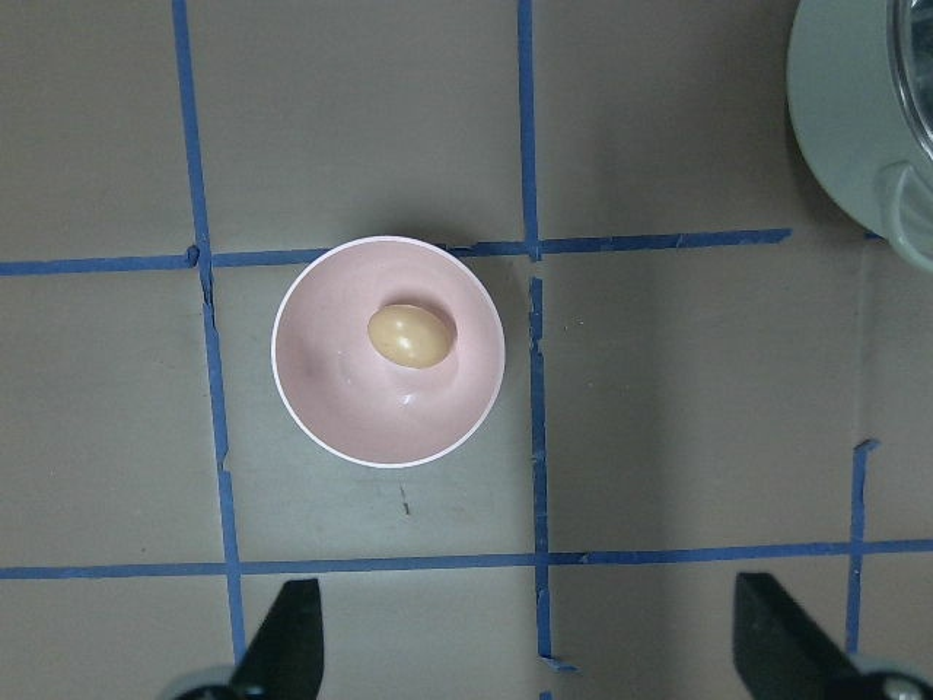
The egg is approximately 41 mm in width.
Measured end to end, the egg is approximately 58 mm.
